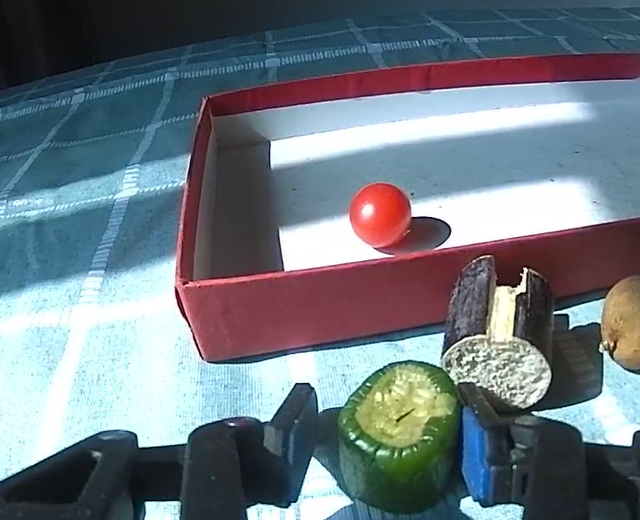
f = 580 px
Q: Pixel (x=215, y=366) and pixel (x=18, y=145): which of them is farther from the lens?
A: Pixel (x=18, y=145) is the farther one.
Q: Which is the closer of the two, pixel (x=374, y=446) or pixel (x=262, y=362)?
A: Pixel (x=374, y=446) is closer to the camera.
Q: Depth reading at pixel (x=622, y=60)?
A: I'd say 34.9 centimeters.
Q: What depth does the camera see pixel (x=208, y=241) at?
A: Depth: 25.4 centimeters.
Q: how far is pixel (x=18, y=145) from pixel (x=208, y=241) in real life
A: It comes to 27.3 centimeters.
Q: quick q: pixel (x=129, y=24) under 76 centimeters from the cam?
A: No.
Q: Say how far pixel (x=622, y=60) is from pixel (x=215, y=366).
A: Roughly 34.0 centimeters in a straight line.
